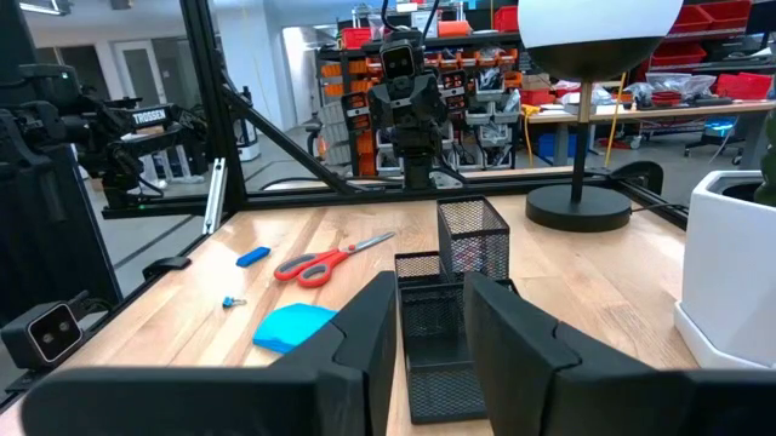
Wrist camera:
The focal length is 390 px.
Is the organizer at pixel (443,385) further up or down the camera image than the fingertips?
Down
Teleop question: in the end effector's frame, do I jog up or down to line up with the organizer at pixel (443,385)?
Down
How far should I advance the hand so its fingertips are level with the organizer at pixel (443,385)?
Roughly 145 mm
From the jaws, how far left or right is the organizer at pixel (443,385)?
Right 31 mm
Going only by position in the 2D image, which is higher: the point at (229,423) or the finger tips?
The finger tips
